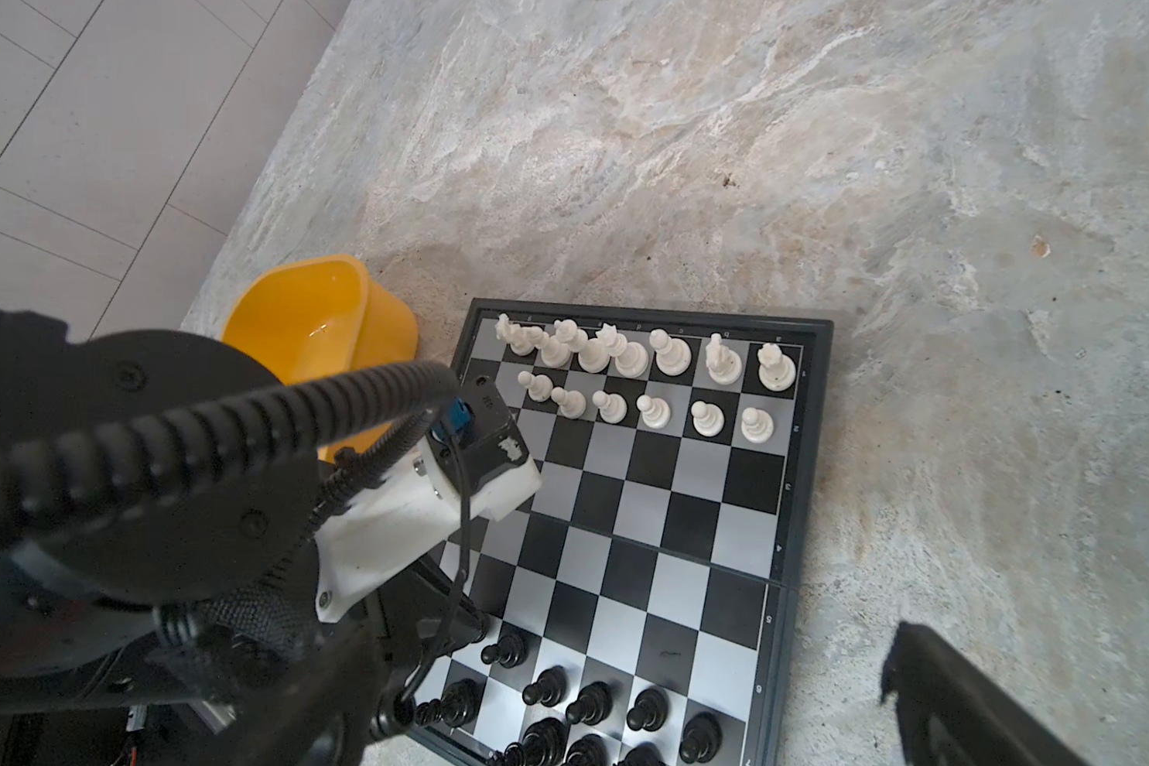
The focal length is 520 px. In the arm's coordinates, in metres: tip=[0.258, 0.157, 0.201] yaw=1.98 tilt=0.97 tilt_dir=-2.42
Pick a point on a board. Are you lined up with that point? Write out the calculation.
Board: at (638, 570)
Spot straight below the gripper: (777, 630)
Offset right in the picture: about -0.067 m
Offset up in the picture: about 0.026 m
Picture right, in the arm's axes = (cos(yaw), sin(yaw)) = (cos(1.98), sin(1.98)) = (-0.398, 0.917)
Picture up, in the arm's axes = (-sin(yaw), cos(yaw)) = (-0.917, -0.398)
Move = offset right * picture right + offset up * picture up = -0.067 * (-0.398, 0.917) + 0.026 * (-0.917, -0.398) = (0.003, -0.072) m
New position = tip + move = (0.258, 0.157) + (0.003, -0.072) = (0.261, 0.085) m
Distance to move = sqrt(0.003^2 + (-0.072)^2) = 0.072 m
Lined up (within 0.02 m)? 0.072 >= 0.02, so no
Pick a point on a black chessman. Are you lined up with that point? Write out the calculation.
Black chessman: at (649, 712)
Spot straight below the gripper: (777, 630)
Offset right in the picture: about -0.062 m
Offset up in the picture: about -0.032 m
Picture right, in the arm's axes = (cos(yaw), sin(yaw)) = (cos(1.98), sin(1.98)) = (-0.398, 0.917)
Picture up, in the arm's axes = (-sin(yaw), cos(yaw)) = (-0.917, -0.398)
Move = offset right * picture right + offset up * picture up = -0.062 * (-0.398, 0.917) + (-0.032) * (-0.917, -0.398) = (0.054, -0.044) m
New position = tip + move = (0.258, 0.157) + (0.054, -0.044) = (0.312, 0.113) m
Distance to move = sqrt(0.054^2 + (-0.044)^2) = 0.070 m
Lined up (within 0.02 m)? 0.070 >= 0.02, so no
